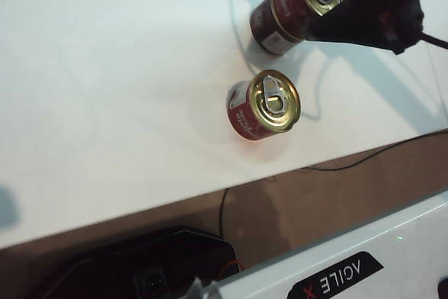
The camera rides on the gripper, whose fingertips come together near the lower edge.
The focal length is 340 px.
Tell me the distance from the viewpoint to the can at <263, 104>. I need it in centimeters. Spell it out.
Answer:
Twenty-eight centimetres
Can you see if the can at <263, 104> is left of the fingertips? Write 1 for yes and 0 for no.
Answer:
0
